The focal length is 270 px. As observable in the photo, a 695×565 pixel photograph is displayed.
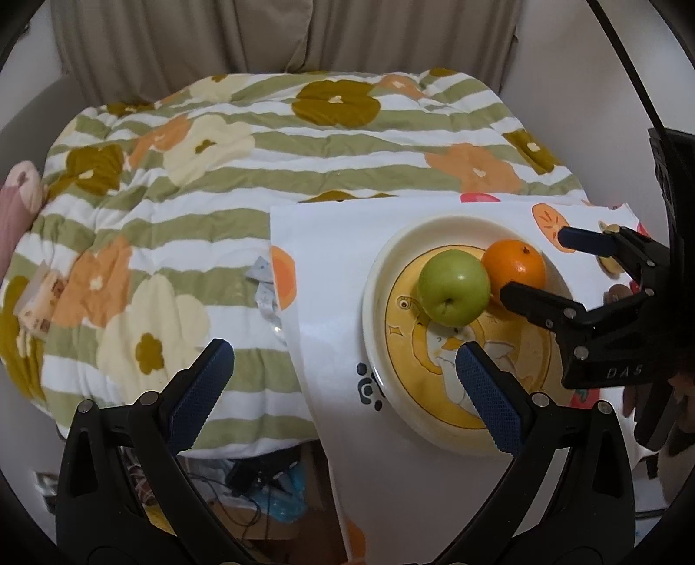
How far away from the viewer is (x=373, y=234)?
0.25 meters

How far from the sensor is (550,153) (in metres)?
0.67

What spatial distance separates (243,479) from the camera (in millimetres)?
440

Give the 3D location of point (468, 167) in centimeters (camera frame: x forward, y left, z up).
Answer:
(60.1, -31.5, 25.0)

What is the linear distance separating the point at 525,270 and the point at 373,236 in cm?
13.7

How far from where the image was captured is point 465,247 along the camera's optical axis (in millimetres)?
230

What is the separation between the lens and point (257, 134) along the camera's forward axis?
587 mm

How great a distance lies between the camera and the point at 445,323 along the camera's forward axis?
172 mm

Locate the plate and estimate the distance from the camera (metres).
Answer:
(391, 257), 0.194 metres

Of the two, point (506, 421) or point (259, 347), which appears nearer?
point (506, 421)

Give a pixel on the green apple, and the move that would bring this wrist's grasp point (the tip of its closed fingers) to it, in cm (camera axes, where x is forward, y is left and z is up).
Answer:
(454, 287), offset (3.1, -7.0, 2.1)

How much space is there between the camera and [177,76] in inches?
30.11

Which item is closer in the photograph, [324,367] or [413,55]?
[324,367]

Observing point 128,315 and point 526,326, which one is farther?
point 128,315

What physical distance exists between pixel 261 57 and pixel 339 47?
0.33 meters

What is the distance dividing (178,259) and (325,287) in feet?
1.23

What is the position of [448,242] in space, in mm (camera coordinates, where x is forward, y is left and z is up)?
(226, -91, 21)

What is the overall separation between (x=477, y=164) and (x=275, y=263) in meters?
0.63

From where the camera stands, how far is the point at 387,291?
197 mm
